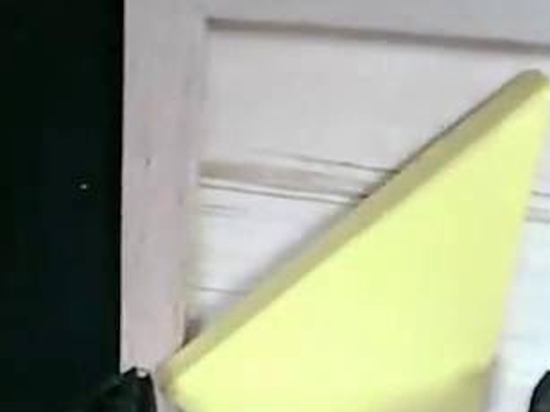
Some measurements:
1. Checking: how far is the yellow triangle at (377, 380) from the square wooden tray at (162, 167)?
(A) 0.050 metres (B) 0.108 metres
(A)
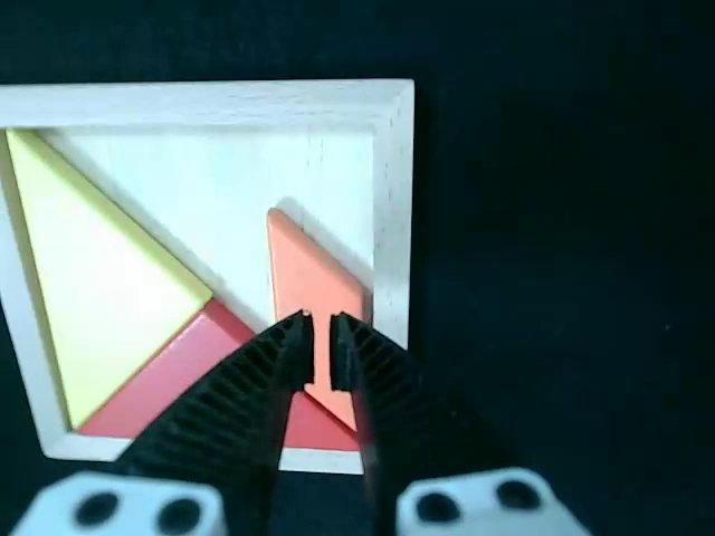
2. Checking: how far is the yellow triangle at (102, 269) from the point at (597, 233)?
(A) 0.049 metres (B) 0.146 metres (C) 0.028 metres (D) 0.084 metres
(B)
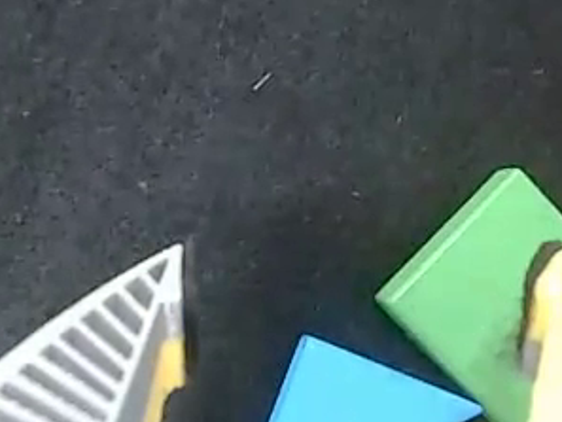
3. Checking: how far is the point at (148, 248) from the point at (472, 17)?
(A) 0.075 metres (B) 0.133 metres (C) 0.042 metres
(A)
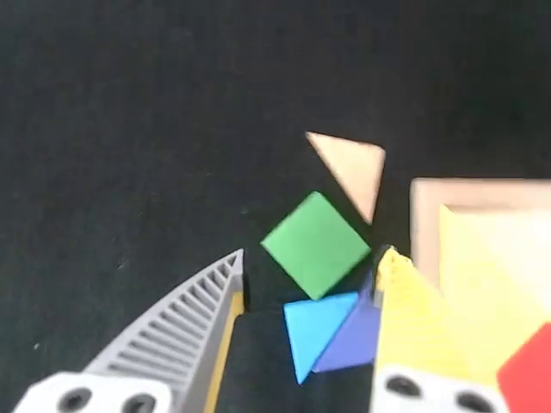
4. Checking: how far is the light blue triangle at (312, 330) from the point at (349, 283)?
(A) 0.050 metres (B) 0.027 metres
(B)
